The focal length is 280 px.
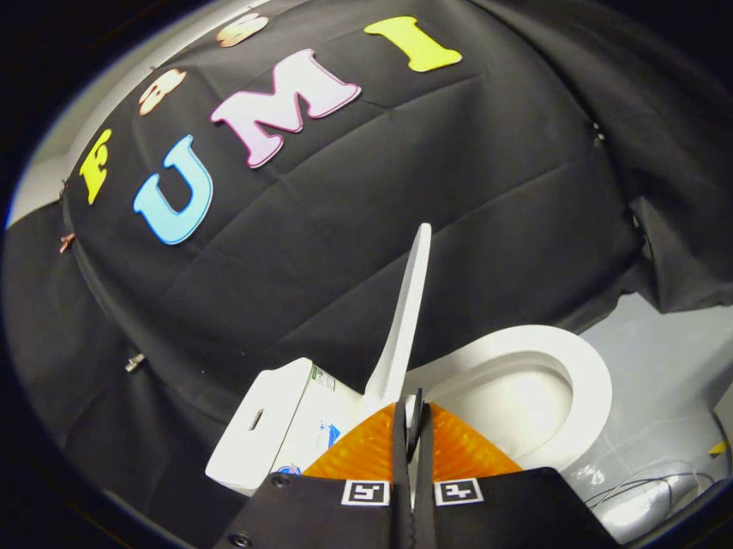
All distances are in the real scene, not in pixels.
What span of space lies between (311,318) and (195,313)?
42.1 cm

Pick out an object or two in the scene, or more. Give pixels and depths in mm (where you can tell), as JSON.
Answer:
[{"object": "seat", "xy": [585, 385], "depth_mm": 286}, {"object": "bowl", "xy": [521, 415]}, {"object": "tank", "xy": [268, 428], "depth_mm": 399}, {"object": "toilet lid", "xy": [405, 317]}]

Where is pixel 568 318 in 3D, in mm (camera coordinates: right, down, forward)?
(679, 162, 762)

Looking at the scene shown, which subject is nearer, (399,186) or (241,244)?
(399,186)

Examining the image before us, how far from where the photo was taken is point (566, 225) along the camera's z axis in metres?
0.66

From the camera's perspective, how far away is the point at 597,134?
534mm

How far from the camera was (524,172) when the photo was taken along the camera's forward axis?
0.62 meters

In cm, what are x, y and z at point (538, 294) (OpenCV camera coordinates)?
(51.9, 6.2, 73.6)

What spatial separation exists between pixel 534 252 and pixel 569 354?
0.44 meters

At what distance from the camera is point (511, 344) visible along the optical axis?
0.45 meters

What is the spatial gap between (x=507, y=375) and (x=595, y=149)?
801mm

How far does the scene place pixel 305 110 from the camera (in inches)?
24.20

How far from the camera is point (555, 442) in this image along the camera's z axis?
24.9 centimetres

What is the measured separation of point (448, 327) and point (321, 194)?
0.56 m

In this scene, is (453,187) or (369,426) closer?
(369,426)

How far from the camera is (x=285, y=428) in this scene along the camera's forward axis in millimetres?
386

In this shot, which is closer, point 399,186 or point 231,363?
point 399,186

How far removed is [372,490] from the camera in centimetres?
5.7
